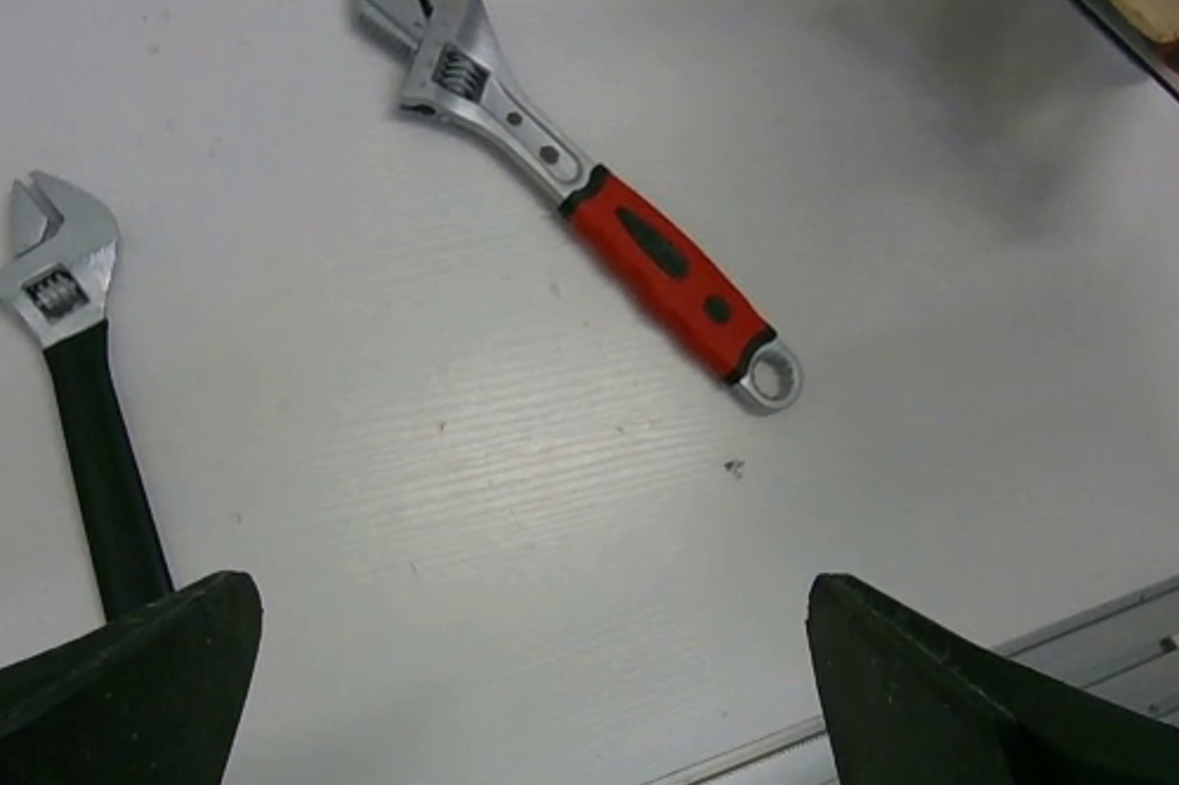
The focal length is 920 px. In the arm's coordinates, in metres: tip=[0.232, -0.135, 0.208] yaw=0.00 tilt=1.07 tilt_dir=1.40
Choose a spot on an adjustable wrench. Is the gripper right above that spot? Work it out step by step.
Adjustable wrench: at (416, 1)
Spot straight below the gripper: (392, 622)
Gap right in the picture ≈ 0.000 m
Gap up in the picture ≈ 0.248 m
Picture right, in the arm's axes = (cos(yaw), sin(yaw)) = (cos(0.00), sin(0.00)) = (1.000, 0.000)
Picture up, in the arm's axes = (-sin(yaw), cos(yaw)) = (0.000, 1.000)
Move = gap right * picture right + gap up * picture up = 0.000 * (1.000, 0.000) + 0.248 * (0.000, 1.000) = (0.000, 0.248) m
New position = tip + move = (0.232, -0.135) + (0.000, 0.248) = (0.232, 0.113) m
Distance to move = sqrt(0.000^2 + 0.248^2) = 0.248 m
Lined up (within 0.02 m)? 0.248 >= 0.02, so no
